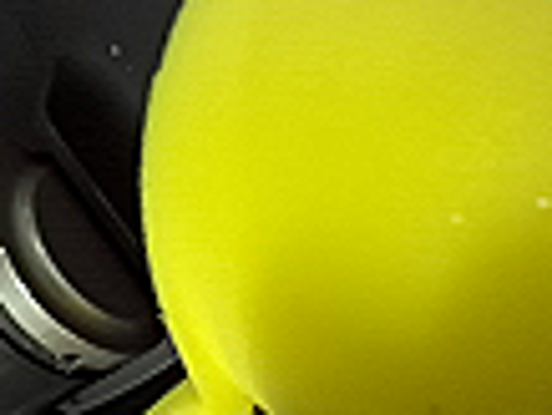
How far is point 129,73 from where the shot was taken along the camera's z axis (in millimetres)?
267

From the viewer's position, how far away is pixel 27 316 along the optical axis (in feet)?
0.626

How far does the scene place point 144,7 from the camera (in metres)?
0.255

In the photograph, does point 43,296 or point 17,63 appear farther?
point 17,63

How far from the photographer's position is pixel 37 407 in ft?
0.740

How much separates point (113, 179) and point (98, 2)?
11.2cm

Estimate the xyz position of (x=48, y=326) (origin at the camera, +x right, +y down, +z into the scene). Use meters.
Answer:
(-0.106, 0.055, 0.193)

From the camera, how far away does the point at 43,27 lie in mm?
279

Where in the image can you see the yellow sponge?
[407,210]

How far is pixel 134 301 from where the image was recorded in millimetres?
226

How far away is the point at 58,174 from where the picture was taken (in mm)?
234

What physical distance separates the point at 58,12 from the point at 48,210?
0.143m

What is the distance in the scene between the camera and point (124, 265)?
0.235 meters

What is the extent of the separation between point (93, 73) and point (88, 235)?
10.9 centimetres

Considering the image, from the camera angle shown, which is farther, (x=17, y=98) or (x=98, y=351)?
(x=17, y=98)

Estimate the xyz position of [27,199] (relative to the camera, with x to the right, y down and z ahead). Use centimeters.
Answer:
(-12.2, -0.4, 20.5)

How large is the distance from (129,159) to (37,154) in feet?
0.170
